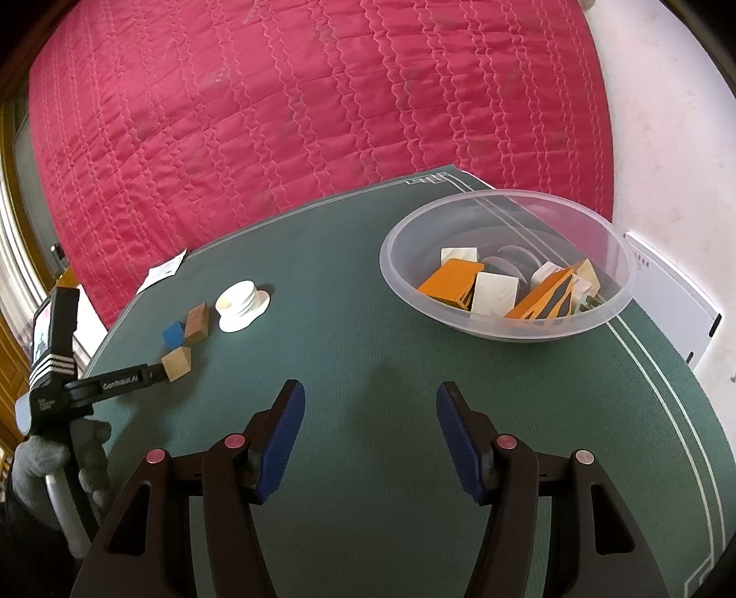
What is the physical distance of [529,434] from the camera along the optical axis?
4.94 inches

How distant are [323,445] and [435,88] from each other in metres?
0.60

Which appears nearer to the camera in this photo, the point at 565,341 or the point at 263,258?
the point at 565,341

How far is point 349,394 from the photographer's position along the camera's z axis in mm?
179

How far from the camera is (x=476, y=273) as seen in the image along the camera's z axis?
7.57 inches

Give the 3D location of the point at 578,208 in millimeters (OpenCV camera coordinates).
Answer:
(217, -106, 222)

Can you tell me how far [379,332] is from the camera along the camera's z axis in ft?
0.71

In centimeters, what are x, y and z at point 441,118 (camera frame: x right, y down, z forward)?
(14.5, -38.6, 46.3)

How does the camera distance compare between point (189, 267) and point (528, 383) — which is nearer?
point (528, 383)

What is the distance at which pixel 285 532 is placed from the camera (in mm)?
114

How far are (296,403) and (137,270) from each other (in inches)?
31.61

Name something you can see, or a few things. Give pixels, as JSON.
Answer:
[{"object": "clear plastic bowl", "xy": [529, 328]}]

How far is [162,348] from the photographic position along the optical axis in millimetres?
290

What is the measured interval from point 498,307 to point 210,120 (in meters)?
0.63

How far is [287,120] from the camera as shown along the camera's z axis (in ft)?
1.49

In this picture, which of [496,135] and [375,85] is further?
[496,135]

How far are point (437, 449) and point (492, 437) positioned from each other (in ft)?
0.23

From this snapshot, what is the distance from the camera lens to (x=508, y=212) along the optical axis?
0.28m
